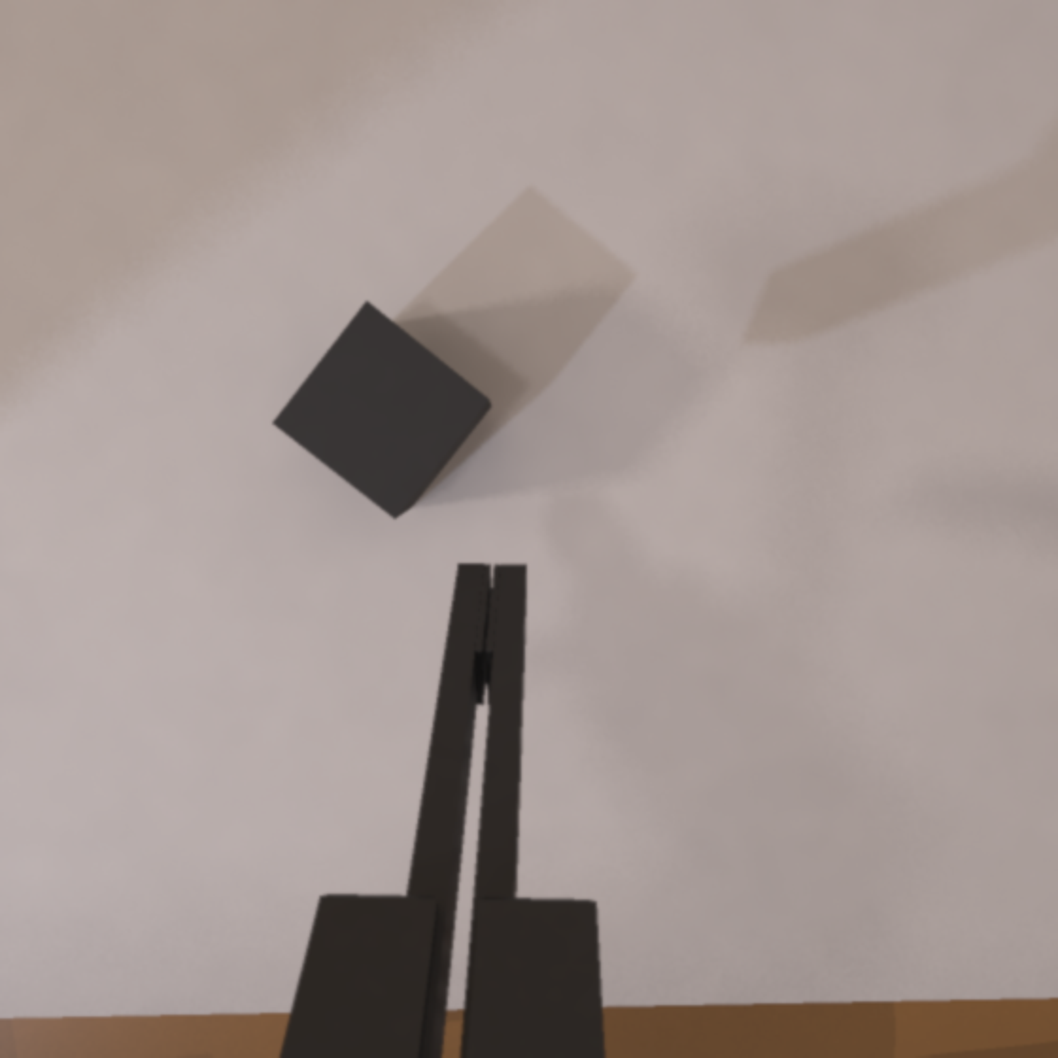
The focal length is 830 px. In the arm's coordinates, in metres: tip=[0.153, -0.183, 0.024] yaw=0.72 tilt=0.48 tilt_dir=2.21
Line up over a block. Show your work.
Block: at (382, 412)
Where the gripper would land: (496, 548)
Error right in the picture: about -0.029 m
Error up in the picture: about 0.040 m
Picture right, in the arm's axes = (cos(yaw), sin(yaw)) = (cos(0.72), sin(0.72)) = (0.752, 0.659)
Picture up, in the arm's axes = (-sin(yaw), cos(yaw)) = (-0.659, 0.752)
Move = error right * picture right + error up * picture up = -0.029 * (0.752, 0.659) + 0.040 * (-0.659, 0.752) = (-0.048, 0.011) m
Goal = tip + move = (0.153, -0.183) + (-0.048, 0.011) = (0.105, -0.172) m
Distance to move = sqrt((-0.048)^2 + 0.011^2) = 0.049 m
Lined up before the move (within 0.02 m)? 0.049 >= 0.02, so no
